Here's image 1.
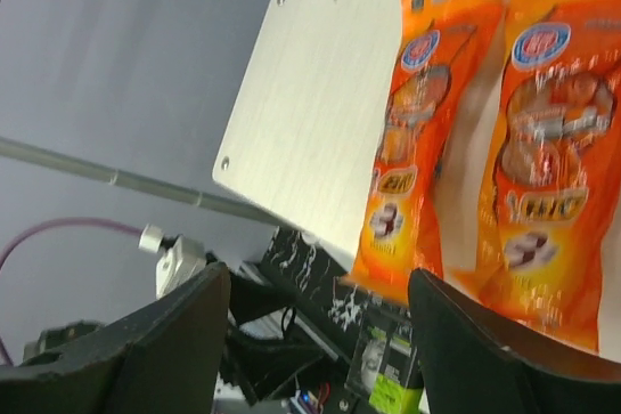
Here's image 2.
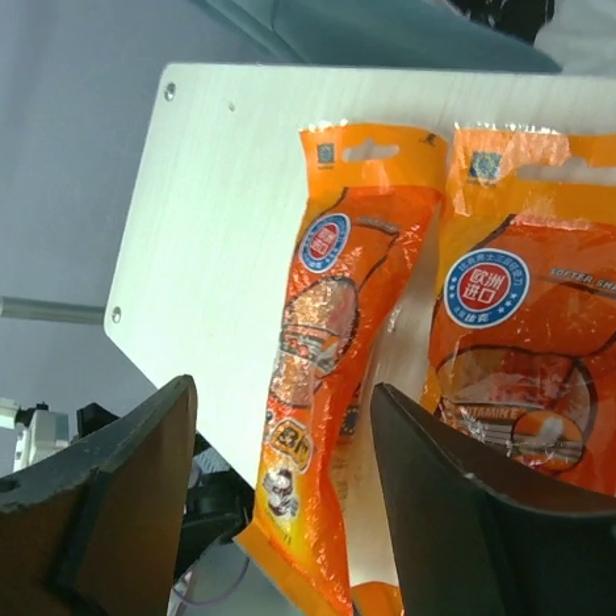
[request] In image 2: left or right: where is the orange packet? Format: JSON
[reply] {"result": "right"}
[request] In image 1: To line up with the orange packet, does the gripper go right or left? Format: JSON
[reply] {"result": "right"}
